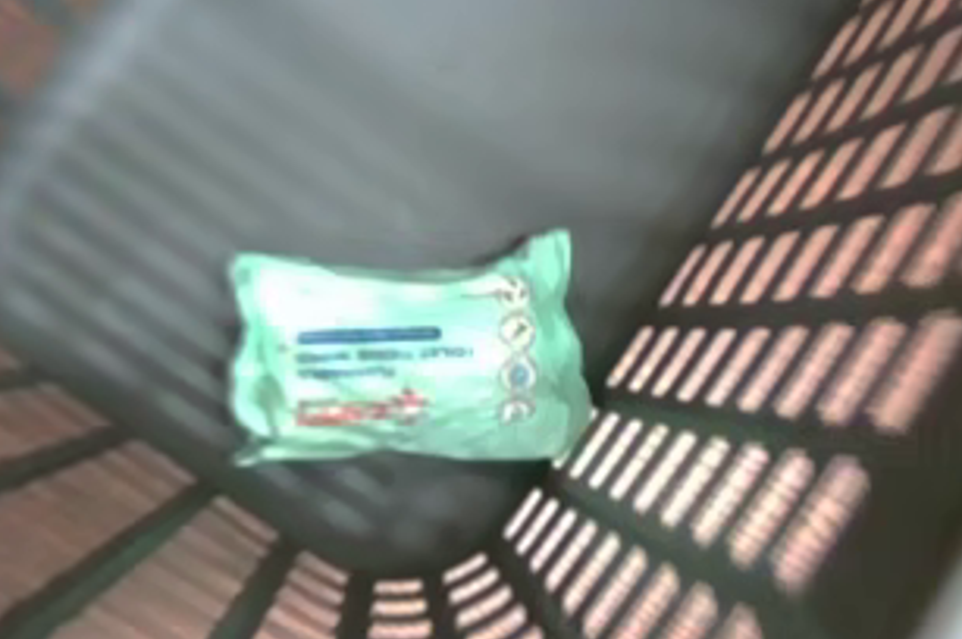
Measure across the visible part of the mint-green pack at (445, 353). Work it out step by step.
Physical size ≈ 12.3 cm
Edges: (233, 368), (577, 344)
Size in pixels = √((577 − 233)² + (368 − 344)²) = 345 px
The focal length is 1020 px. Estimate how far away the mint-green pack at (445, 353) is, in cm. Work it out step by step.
Distance from the camera = focal length × physical size ÷ size in pixels = 1020 × 12.3 ÷ 345 = 36.4 cm
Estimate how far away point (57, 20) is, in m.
0.357
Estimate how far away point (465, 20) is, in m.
0.395
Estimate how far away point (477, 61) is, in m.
0.396
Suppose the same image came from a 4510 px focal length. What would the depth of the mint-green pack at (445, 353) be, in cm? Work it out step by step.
Distance from the camera = focal length × physical size ÷ size in pixels = 4510 × 12.3 ÷ 345 = 160.8 cm
